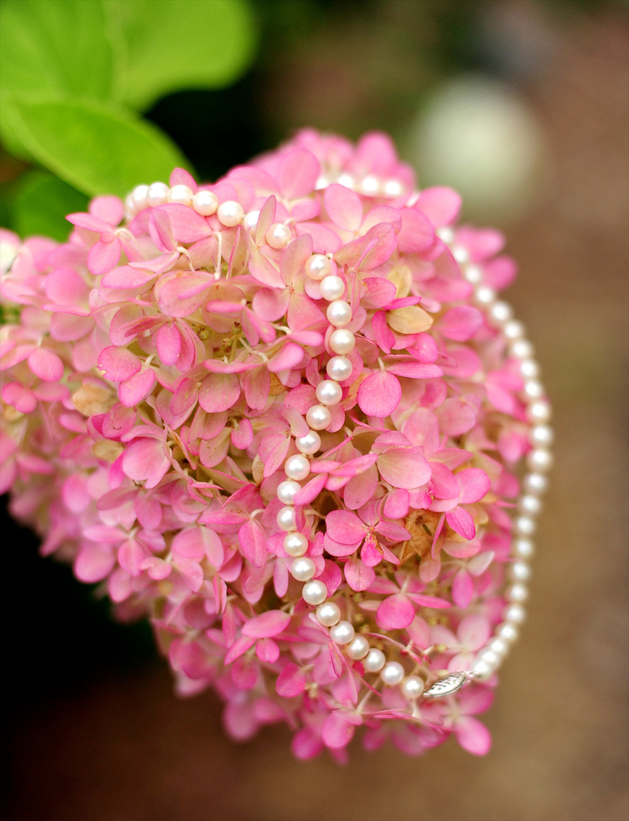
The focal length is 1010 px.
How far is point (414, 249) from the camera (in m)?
0.288
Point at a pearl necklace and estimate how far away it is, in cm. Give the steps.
Location: (334, 395)
Edges: (318, 182), (490, 675)
Apparent size = sqrt((490 - 318)^2 + (675 - 182)^2) = 522 px
Real size: about 14.6 cm
Distance = focal length * real size / apparent size = 1010 * 14.6 / 522 = 28.2 cm
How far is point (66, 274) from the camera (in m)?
0.283
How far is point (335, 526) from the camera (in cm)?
26.7
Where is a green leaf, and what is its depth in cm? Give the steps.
Location: (45, 205)
Edges: (12, 209), (87, 201)
Apparent size = sqrt((87 - 12)^2 + (209 - 201)^2) = 75 px
Real size: about 2.4 cm
Distance = focal length * real size / apparent size = 1010 * 2.4 / 75 = 32.3 cm
